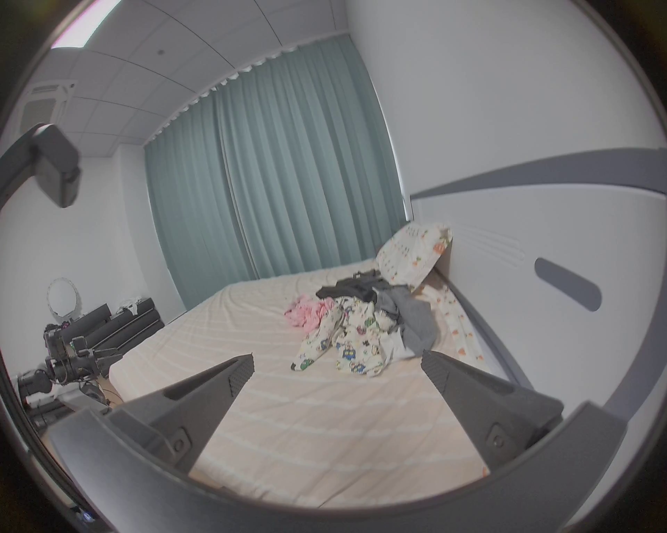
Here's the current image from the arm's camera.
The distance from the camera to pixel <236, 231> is 5.9 feet.
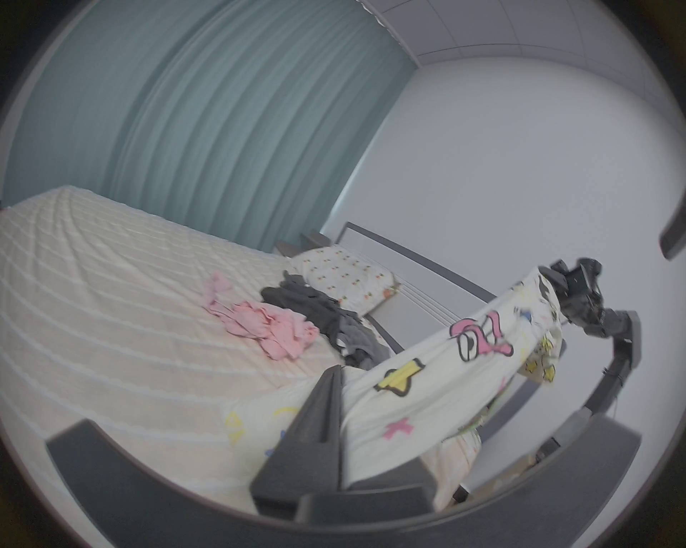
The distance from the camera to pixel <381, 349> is 2.1 feet.
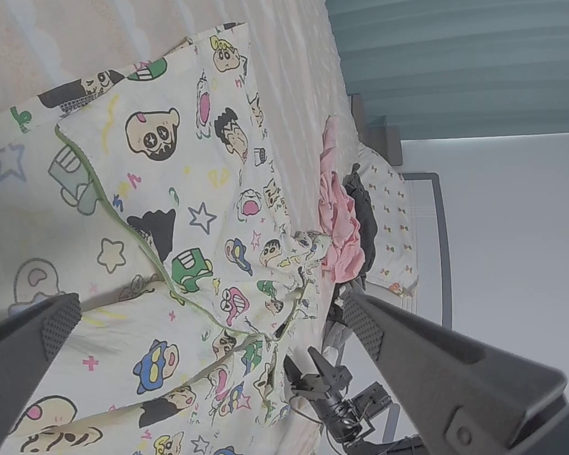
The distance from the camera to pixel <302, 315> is 1.7 feet.
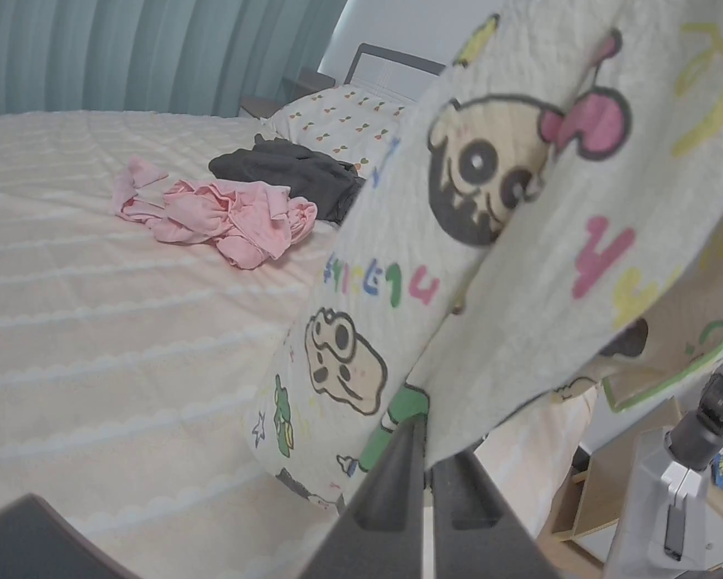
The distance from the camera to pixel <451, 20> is 2.3 feet.
